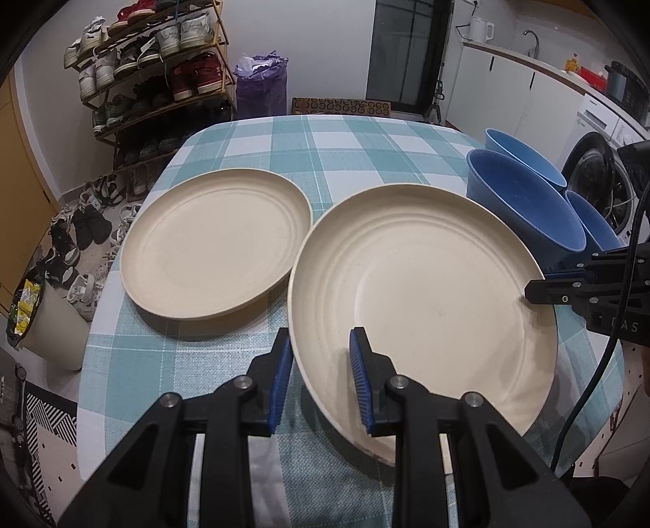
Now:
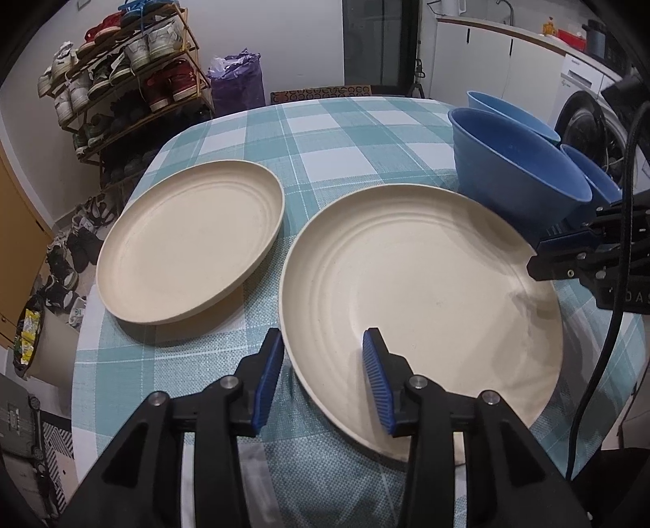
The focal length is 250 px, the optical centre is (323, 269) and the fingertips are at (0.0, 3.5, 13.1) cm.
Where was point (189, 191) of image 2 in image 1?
[216, 193]
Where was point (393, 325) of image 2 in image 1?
[395, 329]
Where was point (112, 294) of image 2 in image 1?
[135, 283]
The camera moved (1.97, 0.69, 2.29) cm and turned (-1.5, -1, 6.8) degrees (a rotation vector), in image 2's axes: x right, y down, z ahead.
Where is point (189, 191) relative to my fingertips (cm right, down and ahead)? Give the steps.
Same point in image 1: (216, 193)
Lens distortion: too large to triangulate
Depth ≈ 24.7 cm
Right of the camera ≈ -15.4 cm
Down from the camera ≈ -9.1 cm
From the fingertips = (right, down, depth) − fingertips = (-15.4, -9.1, 24.7) − (0.0, 3.5, 13.1) = (-15.4, -12.6, 11.6) cm
Would the fingertips close on that exact spot? no
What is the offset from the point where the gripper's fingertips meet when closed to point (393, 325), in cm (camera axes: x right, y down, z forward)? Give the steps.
Same point in image 1: (395, 329)
Lens distortion: too large to triangulate
Depth ≈ 14.8 cm
Right of the camera ≈ 4.3 cm
Down from the camera ≈ 3.4 cm
From the fingertips = (right, down, depth) − fingertips = (4.3, 3.4, 14.8) − (0.0, 3.5, 13.1) = (4.3, -0.1, 1.7) cm
Would the fingertips close on that exact spot? no
